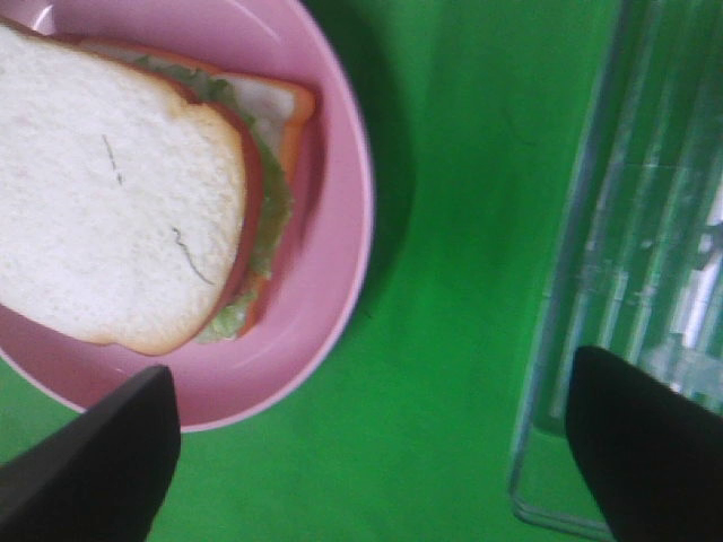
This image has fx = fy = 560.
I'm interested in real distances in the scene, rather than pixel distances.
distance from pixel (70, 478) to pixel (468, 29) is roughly 19.0 centimeters
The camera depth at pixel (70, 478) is 7.8 centimeters.
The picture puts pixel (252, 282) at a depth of 22.7 centimeters.
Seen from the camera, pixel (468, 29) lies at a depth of 20.9 centimeters.
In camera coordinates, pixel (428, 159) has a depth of 22.4 centimeters.
